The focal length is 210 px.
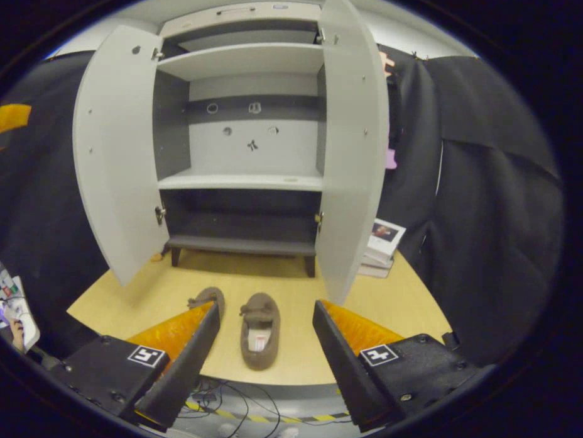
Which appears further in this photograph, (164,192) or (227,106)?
(227,106)

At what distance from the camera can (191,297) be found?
46.4 centimetres

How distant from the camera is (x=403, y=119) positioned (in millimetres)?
833

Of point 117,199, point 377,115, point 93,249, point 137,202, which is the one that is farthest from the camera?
point 93,249

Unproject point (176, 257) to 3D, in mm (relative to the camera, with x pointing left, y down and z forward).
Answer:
(377, 145, 572)

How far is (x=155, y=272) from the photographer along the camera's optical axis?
0.532 meters

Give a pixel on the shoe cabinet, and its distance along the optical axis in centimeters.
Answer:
[242,179], 50.6 centimeters

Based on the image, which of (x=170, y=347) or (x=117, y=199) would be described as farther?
(x=117, y=199)

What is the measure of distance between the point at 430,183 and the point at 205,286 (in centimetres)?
122.7

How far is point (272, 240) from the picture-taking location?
0.574 meters

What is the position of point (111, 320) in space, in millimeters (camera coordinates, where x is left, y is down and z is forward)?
(470, 313, 301)

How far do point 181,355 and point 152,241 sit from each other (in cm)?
48.9

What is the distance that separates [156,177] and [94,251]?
47.9 centimetres

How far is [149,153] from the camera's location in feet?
1.320

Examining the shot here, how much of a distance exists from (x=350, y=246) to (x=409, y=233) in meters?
1.023

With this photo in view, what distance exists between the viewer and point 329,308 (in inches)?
5.21

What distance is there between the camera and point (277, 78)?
1.870ft

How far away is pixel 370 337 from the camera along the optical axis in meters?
0.089
